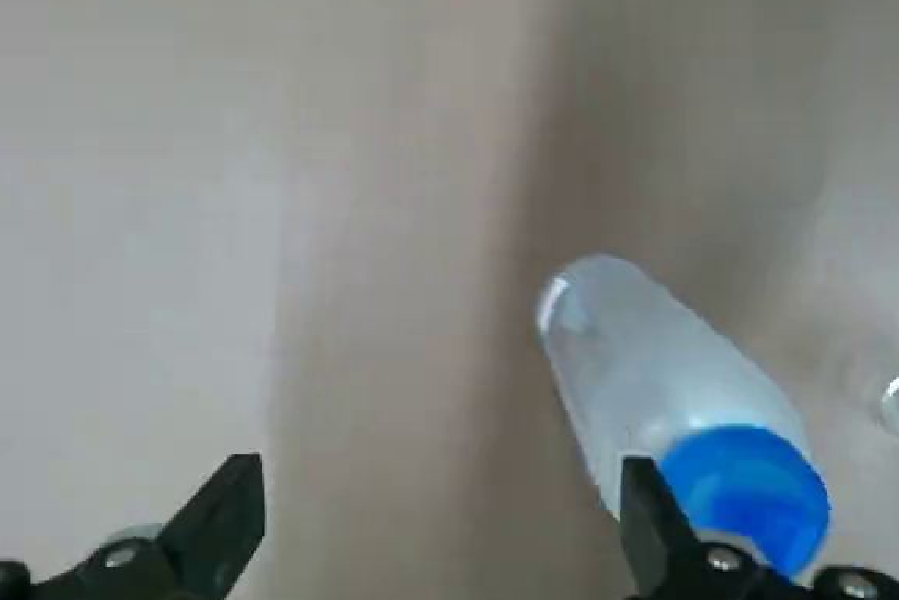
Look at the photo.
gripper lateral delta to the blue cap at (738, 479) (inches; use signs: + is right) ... +3.6
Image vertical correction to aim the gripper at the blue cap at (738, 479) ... down
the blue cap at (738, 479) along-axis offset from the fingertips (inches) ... 1.5
